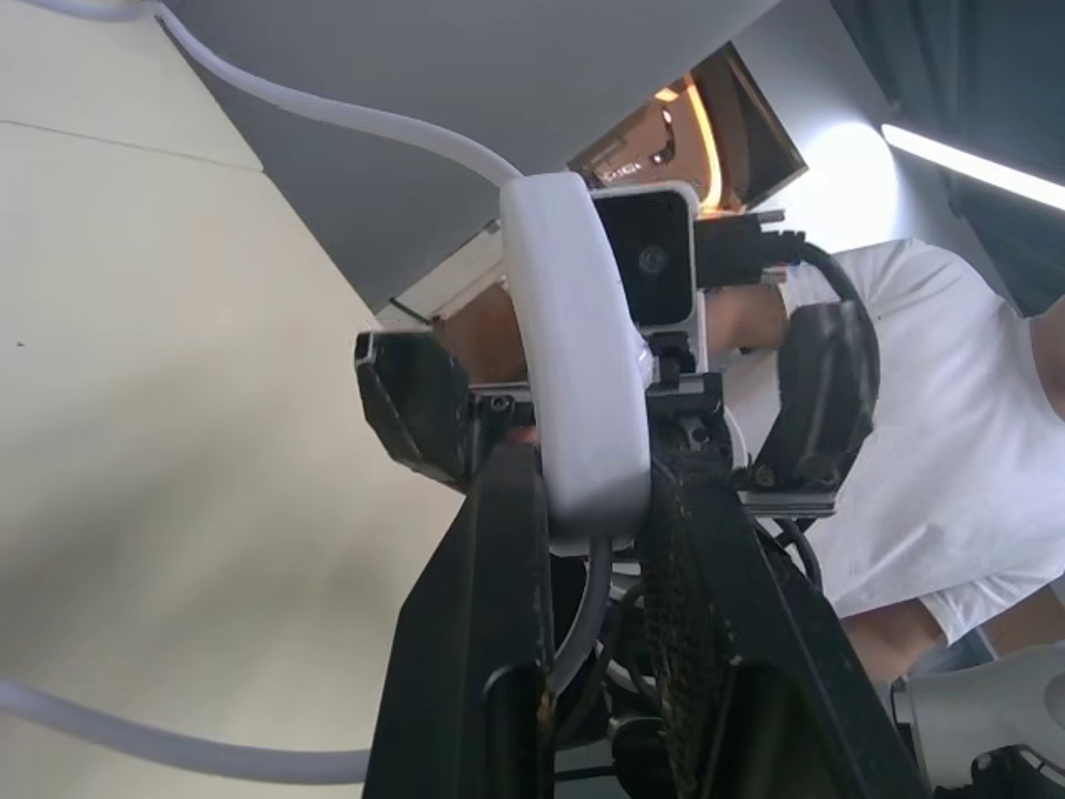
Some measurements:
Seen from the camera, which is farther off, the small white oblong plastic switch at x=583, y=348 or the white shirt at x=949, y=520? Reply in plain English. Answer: Ranking the small white oblong plastic switch at x=583, y=348 and the white shirt at x=949, y=520 by depth, the farther comes out as the white shirt.
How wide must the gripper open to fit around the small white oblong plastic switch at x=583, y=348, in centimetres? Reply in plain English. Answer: The small white oblong plastic switch at x=583, y=348 is roughly 1.5 centimetres across.
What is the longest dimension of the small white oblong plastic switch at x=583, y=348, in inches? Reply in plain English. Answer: The true length of the small white oblong plastic switch at x=583, y=348, not its pixel size, is 2.1 inches.
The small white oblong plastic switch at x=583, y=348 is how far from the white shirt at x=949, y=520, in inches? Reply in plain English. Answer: The vector from the white shirt at x=949, y=520 to the small white oblong plastic switch at x=583, y=348 has a length of 33.4 inches.
